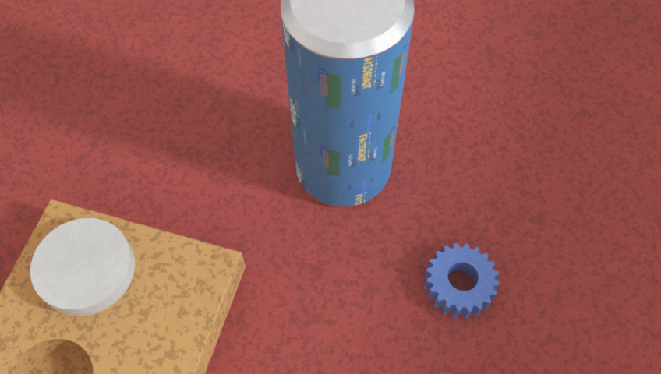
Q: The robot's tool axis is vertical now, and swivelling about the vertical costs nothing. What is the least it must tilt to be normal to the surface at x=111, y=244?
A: around 0°
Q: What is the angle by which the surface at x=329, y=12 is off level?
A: around 0°
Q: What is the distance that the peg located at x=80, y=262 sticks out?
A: around 10 mm
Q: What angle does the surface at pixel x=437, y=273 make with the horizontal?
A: around 0°
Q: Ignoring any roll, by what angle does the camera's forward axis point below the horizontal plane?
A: around 62°
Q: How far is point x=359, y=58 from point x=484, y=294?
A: around 144 mm
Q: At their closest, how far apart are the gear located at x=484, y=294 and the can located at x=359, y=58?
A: around 46 mm
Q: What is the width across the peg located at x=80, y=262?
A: around 47 mm
